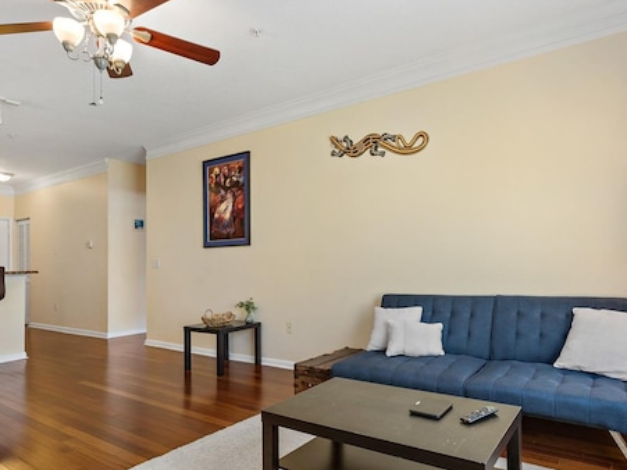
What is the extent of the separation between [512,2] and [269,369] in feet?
12.2

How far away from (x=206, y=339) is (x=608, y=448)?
160 inches

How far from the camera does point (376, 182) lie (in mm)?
3967

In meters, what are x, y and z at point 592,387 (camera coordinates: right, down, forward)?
(1.51, 0.83, 2.31)

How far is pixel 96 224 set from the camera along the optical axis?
21.8 feet

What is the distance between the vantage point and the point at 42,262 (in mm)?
7654

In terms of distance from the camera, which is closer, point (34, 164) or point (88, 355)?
point (88, 355)

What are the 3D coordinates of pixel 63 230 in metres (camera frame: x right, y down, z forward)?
(-4.24, -0.07, 7.27)

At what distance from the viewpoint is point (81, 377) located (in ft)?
13.5

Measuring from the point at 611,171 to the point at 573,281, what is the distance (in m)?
0.78

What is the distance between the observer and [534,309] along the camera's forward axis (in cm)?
302

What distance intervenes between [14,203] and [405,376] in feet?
28.4

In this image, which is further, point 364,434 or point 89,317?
point 89,317

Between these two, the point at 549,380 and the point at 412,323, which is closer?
the point at 549,380

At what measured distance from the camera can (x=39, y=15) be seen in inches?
114

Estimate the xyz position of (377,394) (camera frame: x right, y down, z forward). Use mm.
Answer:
(311, 775, 2056)

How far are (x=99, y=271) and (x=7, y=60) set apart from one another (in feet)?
12.3

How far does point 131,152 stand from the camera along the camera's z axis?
6.20 metres

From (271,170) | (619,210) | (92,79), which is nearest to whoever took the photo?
(619,210)

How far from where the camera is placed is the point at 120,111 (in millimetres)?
4619

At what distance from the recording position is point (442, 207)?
11.9ft

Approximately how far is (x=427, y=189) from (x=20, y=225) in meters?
8.03

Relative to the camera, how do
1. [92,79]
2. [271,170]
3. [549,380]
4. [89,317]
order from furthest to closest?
[89,317] → [271,170] → [92,79] → [549,380]
